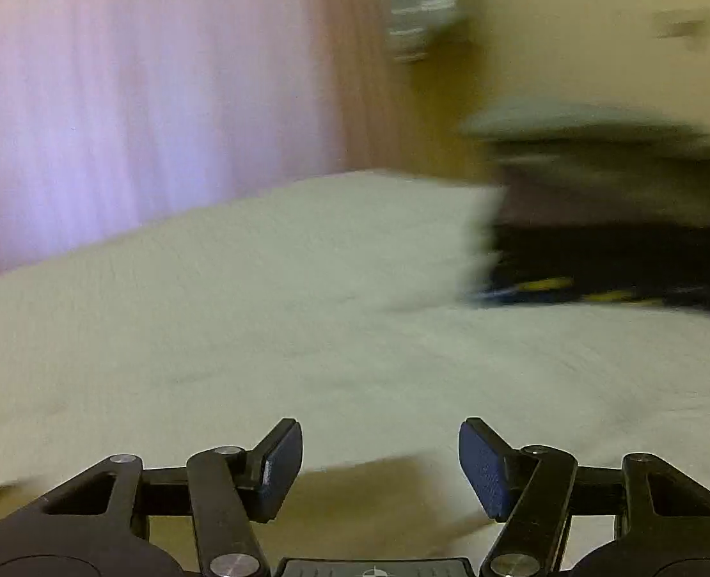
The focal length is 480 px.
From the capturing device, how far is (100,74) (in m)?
1.579

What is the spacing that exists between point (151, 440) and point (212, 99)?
173.4cm

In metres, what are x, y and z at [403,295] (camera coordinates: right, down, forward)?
(0.055, 0.007, 0.538)

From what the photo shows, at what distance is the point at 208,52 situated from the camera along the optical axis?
67.31 inches

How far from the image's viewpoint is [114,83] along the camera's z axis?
1.614 m

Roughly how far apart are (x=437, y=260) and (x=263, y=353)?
275 mm

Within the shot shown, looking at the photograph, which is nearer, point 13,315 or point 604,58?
point 13,315

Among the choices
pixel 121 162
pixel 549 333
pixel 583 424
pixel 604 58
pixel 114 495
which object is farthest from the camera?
pixel 121 162

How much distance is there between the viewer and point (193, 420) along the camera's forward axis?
1.182 ft

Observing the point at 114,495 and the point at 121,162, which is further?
the point at 121,162

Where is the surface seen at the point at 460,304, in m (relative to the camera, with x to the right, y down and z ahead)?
(0.108, 0.016, 0.484)

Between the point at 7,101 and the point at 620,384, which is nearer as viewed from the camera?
the point at 620,384

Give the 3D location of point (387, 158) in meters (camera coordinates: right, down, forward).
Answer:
(0.142, -0.575, 2.051)

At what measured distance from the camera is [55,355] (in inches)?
21.63

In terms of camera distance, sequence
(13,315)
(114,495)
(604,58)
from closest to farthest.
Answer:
(114,495) → (13,315) → (604,58)

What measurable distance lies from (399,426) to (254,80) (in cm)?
182.7

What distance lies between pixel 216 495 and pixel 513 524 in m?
0.051

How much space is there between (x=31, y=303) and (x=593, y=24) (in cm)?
182.4

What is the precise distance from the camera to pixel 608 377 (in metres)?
0.291

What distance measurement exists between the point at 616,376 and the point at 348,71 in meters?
1.901

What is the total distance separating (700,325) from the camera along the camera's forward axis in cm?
32.3

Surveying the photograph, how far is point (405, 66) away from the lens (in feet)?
6.442

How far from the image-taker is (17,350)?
59.1cm
